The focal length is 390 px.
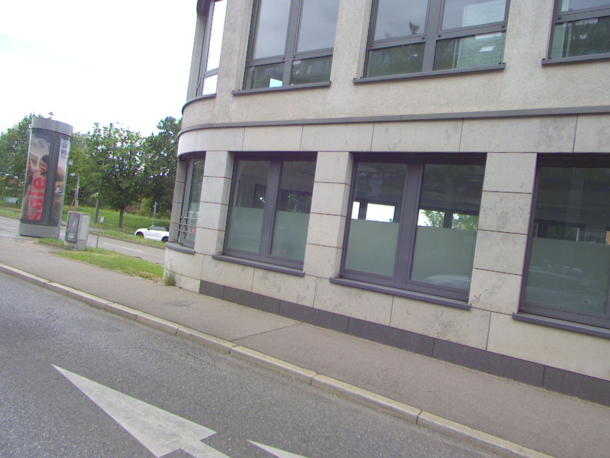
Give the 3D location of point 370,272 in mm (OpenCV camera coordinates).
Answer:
(1049, 659, 6207)

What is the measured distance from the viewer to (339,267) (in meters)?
6.41

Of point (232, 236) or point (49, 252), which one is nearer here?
point (232, 236)

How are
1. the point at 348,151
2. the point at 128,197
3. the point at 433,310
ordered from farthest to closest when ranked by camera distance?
the point at 128,197
the point at 348,151
the point at 433,310

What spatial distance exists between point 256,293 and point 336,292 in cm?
164

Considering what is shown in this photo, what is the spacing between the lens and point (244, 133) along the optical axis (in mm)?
7640

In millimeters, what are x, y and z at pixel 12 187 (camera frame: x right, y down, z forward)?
(-44695, -6007, 63439)

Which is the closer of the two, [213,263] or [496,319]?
[496,319]

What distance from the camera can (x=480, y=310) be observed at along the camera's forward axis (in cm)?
504

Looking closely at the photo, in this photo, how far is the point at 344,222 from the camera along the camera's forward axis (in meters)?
6.43

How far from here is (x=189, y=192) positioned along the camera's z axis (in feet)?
29.4

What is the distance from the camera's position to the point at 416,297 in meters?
5.49

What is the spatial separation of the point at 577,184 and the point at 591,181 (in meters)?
0.41

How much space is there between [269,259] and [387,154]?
2816mm

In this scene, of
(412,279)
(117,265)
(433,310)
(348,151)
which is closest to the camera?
(433,310)

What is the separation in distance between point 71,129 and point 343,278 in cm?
1641

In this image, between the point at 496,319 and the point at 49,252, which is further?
the point at 49,252

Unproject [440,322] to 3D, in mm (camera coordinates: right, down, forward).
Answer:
(1862, 1236, 5294)

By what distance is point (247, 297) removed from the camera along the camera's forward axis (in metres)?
7.28

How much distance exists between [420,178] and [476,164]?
32.2 inches

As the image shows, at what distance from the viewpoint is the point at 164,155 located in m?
48.3

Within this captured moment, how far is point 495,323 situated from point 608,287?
4.39ft

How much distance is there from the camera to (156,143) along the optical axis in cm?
4461
